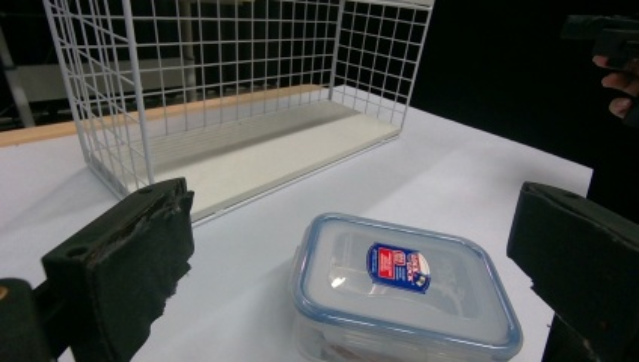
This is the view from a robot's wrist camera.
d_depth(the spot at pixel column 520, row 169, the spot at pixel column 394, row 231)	24cm.
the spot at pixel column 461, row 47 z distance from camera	71cm.
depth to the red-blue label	19cm.
